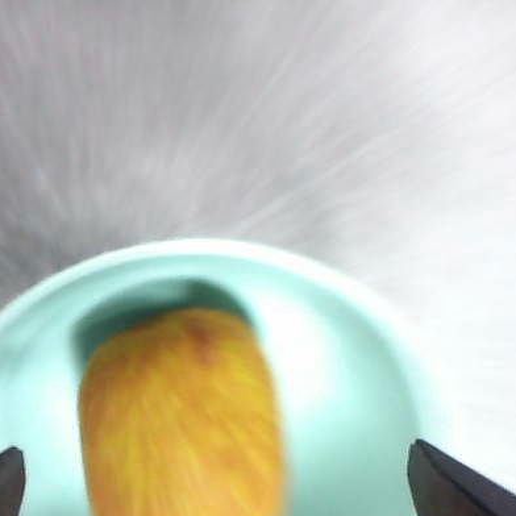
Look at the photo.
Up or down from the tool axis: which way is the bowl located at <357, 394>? Down.
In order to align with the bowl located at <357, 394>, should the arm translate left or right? Right.
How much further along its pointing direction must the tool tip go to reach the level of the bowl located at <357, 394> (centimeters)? 6.9 centimeters.
